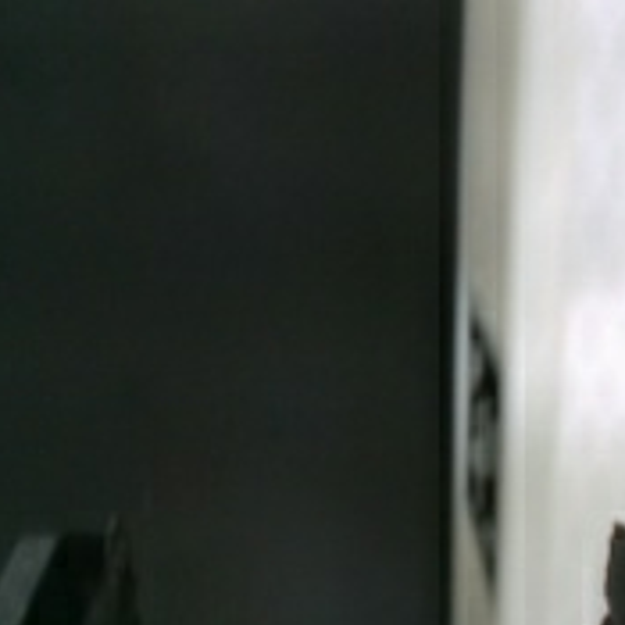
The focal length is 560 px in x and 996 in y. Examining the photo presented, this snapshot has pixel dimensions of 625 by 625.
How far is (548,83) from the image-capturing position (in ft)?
0.320

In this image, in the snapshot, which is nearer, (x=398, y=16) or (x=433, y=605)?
(x=398, y=16)

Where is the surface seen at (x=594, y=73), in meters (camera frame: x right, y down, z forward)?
(0.049, -0.023, 0.097)

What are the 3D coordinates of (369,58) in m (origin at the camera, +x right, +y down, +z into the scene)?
(0.010, -0.026, 0.101)

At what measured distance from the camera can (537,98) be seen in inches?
3.86

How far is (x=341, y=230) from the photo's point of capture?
106 mm

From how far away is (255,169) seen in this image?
10.5 centimetres

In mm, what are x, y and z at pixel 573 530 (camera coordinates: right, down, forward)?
(52, 24, 112)

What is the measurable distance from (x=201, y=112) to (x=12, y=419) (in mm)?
53

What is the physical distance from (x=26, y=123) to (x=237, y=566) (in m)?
0.064

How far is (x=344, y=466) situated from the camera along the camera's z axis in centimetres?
11.5

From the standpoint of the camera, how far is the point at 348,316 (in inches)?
4.31

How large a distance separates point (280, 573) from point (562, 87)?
77 millimetres

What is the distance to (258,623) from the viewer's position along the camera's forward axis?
12.2 cm

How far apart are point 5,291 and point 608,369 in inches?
4.57

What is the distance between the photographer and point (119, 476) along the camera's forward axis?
11.8 cm

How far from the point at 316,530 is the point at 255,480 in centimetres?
1.4

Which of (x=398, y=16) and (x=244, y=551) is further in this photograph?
(x=244, y=551)

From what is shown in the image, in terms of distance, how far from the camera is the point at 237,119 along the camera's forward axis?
0.104 metres

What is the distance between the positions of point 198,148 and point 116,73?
0.016 metres
